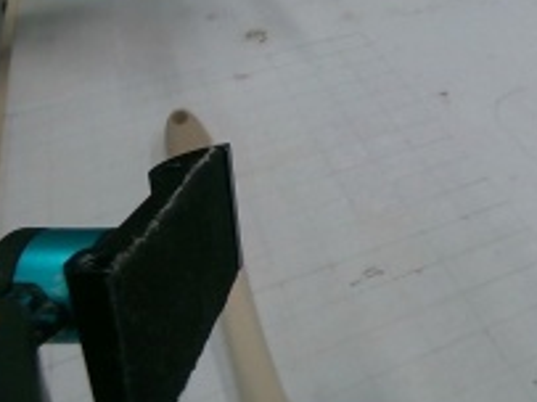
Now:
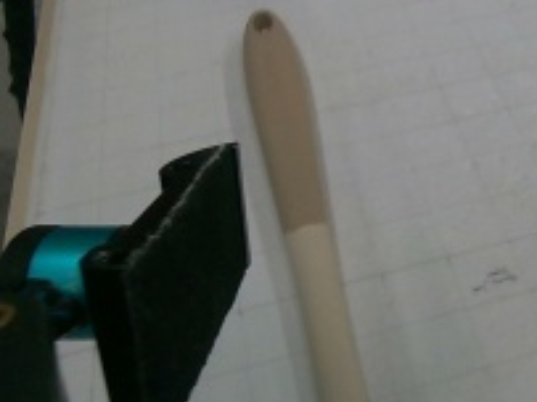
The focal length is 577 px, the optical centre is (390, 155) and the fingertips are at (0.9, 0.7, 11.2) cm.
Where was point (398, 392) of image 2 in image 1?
[298, 361]
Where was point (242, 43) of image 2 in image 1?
[163, 135]
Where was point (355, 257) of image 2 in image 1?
[260, 273]
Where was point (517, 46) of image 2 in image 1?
[380, 117]
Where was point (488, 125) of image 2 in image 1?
[359, 173]
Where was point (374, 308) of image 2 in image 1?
[275, 306]
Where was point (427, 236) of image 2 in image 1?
[315, 253]
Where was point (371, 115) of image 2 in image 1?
[270, 176]
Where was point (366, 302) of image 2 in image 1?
[269, 303]
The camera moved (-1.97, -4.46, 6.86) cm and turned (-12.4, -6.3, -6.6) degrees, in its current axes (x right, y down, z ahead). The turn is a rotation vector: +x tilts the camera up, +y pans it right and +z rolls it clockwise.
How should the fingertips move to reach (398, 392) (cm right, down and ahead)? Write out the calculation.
Same point in image 1: (298, 361)
Lens distortion: small
Corrected for the turn = (298, 361) rotated by (12.4, 6.3, 6.6) degrees = (351, 219)
Disparity in y = 219 - 392 = -173 px
Pixels from centre = 219 - 155 = 64 px
Depth = (focal length * move down - pixels from centre * move ahead) / disparity = (577 * (-4.46) - 64 * 6.86) / (-173) = (-2573.42 - 439.04) / (-173) = -3012.46 / (-173) = 17.4 cm
Right of the camera = (x - centre x) * depth / focal length = (398 - 390) * 17.4 / 577 = 0.2 cm
Down from the camera = (y - centre y) * depth / focal length = (392 - 155) * 17.4 / 577 = 7.1 cm
Offset = (right, down, depth) - fingertips = (0.2, 7.1, 17.4) - (0.9, 0.7, 11.2) = (-0.7, 6.4, 6.2) cm
Between the fingers? no
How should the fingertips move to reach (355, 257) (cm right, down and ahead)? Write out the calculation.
Same point in image 1: (260, 273)
Lens distortion: small
Corrected for the turn = (260, 273) rotated by (12.4, 6.3, 6.6) degrees = (322, 134)
Disparity in y = 134 - 257 = -123 px
Pixels from centre = 134 - 155 = -21 px
Depth = (focal length * move down - pixels from centre * move ahead) / disparity = (577 * (-4.46) - (-21) * 6.86) / (-123) = (-2573.42 - (-144.06)) / (-123) = -2429.36 / (-123) = 19.8 cm
Right of the camera = (x - centre x) * depth / focal length = (355 - 390) * 19.8 / 577 = -1.2 cm
Down from the camera = (y - centre y) * depth / focal length = (257 - 155) * 19.8 / 577 = 3.5 cm
Offset = (right, down, depth) - fingertips = (-1.2, 3.5, 19.8) - (0.9, 0.7, 11.2) = (-2.1, 2.8, 8.6) cm
Between the fingers? no
